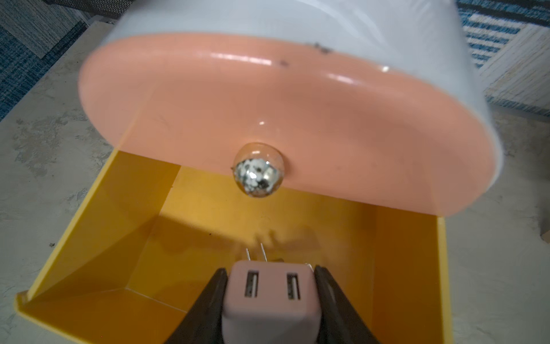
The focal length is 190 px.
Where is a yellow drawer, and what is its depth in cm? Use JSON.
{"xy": [165, 222], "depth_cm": 19.4}
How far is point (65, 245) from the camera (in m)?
0.120
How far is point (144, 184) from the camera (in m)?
0.171
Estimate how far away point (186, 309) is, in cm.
16.8
